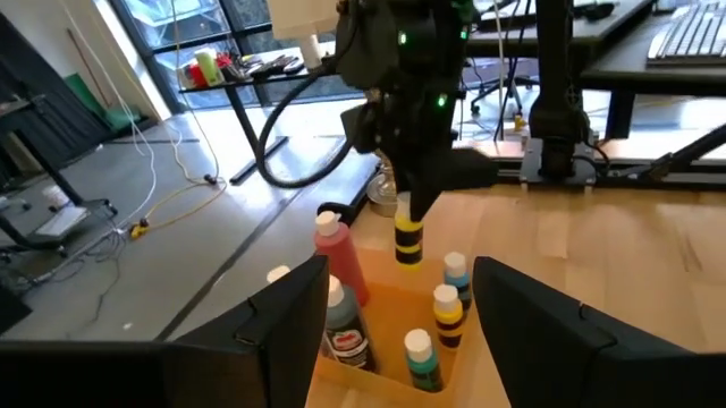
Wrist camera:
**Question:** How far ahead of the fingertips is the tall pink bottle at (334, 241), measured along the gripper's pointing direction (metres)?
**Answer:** 0.345m

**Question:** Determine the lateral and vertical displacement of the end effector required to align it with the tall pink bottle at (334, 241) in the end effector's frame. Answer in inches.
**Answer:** left: 2.1in, down: 6.0in

